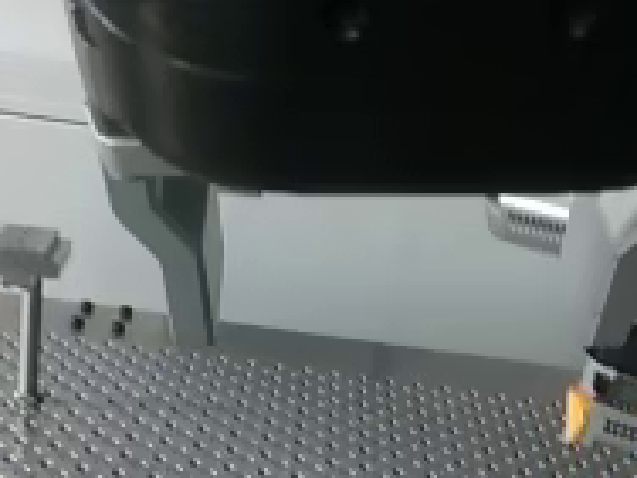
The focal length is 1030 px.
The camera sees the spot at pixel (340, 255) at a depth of 1.25 meters.
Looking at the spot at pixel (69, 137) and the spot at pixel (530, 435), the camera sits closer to the spot at pixel (530, 435).
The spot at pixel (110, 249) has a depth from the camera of 1.25 meters.
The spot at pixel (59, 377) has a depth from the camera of 0.67 meters.
